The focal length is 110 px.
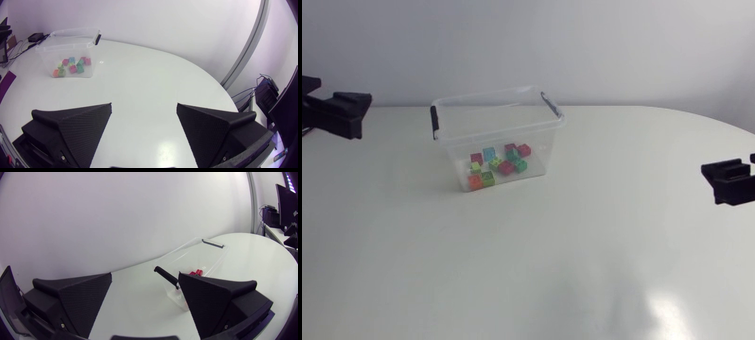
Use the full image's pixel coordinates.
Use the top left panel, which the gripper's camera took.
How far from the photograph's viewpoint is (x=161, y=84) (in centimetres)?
49.0

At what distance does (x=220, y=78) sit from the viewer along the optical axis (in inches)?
33.53

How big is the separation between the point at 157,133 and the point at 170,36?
0.59 meters

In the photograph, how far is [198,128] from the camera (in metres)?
0.07

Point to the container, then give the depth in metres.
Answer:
(61, 48), 0.261 metres

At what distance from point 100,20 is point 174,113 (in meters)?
0.73

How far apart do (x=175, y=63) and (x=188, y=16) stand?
31.9 centimetres

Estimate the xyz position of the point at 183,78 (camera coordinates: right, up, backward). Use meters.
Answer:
(0.183, 0.025, -0.552)

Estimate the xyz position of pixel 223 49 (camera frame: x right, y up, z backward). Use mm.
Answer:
(582, 256, -655)

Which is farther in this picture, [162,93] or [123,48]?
[123,48]

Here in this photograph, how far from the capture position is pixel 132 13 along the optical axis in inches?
22.14

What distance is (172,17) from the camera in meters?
0.56

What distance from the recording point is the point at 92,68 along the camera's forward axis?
41.8 cm

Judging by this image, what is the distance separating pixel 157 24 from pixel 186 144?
66.0 cm

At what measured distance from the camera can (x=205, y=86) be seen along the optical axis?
55.1 cm

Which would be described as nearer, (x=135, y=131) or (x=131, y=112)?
(x=135, y=131)

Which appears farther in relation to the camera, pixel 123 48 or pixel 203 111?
pixel 123 48

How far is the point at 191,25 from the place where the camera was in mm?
580
